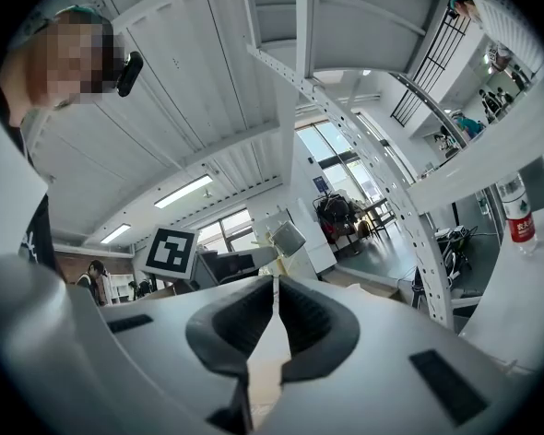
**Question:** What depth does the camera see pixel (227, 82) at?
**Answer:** 117 cm

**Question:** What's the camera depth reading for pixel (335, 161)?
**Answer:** 410 cm

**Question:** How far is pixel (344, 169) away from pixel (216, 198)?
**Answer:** 400 cm

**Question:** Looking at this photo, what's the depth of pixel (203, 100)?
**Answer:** 126 cm

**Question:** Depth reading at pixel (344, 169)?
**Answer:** 403 cm

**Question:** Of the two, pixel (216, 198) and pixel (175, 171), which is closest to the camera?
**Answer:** pixel (175, 171)

